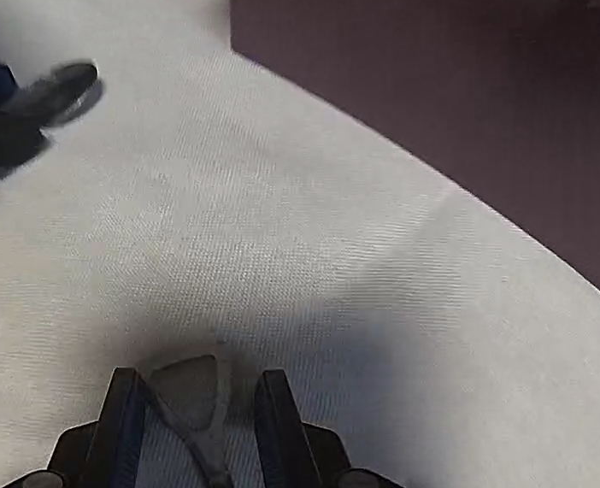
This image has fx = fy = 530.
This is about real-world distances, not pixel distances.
<question>Measure the straight-line distance from the point at (37, 17) to the point at (129, 113).</question>
<answer>~0.079 m</answer>
<question>What's nearer the camera in this picture, the point at (129, 113) or the point at (523, 136)?</question>
<answer>the point at (523, 136)</answer>
<question>How far back from the lens is the point at (202, 427)?</question>
<answer>~0.117 m</answer>
<question>Ranking the point at (37, 17) and the point at (371, 313) by distance from the camera, which comes out farther?</question>
<answer>the point at (37, 17)</answer>
<question>What is the true 3D distance from the point at (202, 427) to the point at (523, 136)?</question>
<answer>~0.120 m</answer>
<question>What distance is the point at (497, 318) from the camera at?</question>
<answer>~0.148 m</answer>
